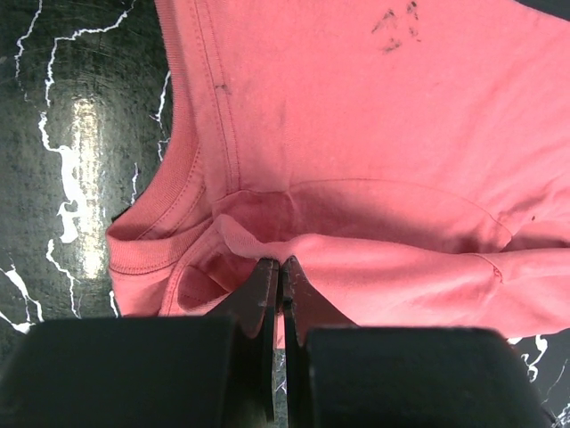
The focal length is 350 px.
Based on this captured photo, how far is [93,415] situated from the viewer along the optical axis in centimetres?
2.9

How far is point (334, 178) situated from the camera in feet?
0.671

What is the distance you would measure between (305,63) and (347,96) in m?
0.030

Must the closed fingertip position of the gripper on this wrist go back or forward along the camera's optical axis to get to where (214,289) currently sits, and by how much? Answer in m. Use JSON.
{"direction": "forward", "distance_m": 0.041}

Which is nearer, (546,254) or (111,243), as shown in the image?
(111,243)

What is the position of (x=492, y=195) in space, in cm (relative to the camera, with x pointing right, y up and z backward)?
(14.5, 1.5, -24.2)

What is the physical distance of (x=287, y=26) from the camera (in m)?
0.168

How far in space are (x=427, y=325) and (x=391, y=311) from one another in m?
0.041

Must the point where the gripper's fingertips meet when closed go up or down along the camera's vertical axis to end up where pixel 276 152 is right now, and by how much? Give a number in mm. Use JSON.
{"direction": "up", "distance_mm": 54}

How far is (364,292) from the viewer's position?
0.206 meters

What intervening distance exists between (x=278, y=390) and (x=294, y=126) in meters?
0.131

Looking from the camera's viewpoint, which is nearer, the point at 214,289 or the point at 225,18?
the point at 225,18

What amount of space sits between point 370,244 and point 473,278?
3.71 inches

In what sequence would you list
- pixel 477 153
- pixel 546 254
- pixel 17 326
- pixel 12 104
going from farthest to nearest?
pixel 546 254
pixel 477 153
pixel 17 326
pixel 12 104

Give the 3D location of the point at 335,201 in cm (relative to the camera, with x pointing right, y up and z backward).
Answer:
(2.9, 1.0, -20.9)

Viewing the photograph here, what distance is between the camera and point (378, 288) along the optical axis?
0.682ft

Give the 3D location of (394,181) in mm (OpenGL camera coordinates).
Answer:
(67, 22, -216)

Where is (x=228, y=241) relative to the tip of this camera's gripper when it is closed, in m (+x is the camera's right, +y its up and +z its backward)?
(-0.025, 0.008, -0.013)

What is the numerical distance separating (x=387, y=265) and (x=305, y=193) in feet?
0.221

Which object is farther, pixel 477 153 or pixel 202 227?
pixel 477 153

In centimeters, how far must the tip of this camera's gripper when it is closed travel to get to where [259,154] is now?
6.5

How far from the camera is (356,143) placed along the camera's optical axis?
20.1cm

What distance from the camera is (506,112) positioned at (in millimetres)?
221

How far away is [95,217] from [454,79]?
0.218 meters

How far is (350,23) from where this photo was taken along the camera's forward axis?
0.579ft

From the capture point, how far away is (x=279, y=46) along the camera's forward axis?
6.73 inches

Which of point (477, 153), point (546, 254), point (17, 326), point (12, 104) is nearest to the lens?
point (12, 104)
